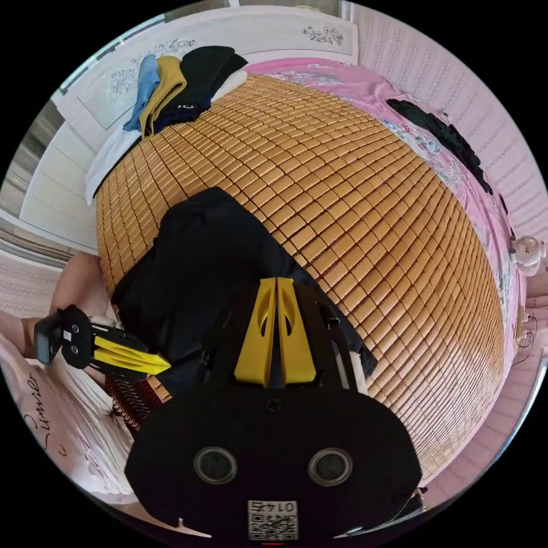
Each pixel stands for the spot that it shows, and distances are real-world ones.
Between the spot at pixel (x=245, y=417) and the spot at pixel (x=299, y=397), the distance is 2.0 cm.
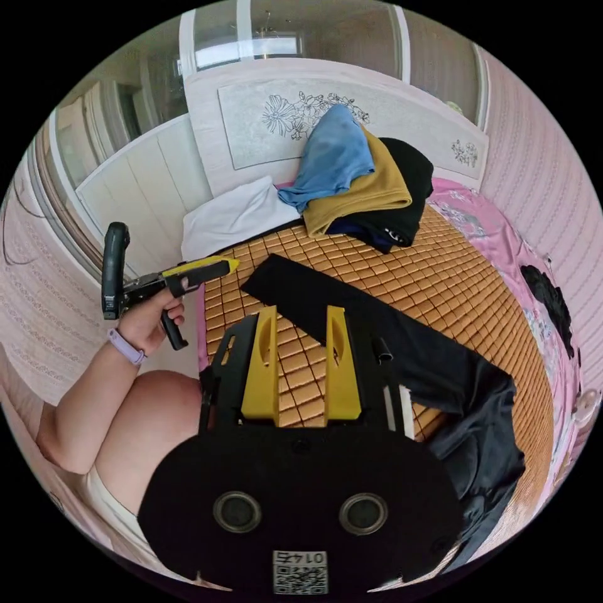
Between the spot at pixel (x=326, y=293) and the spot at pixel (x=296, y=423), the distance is 24.2 cm.
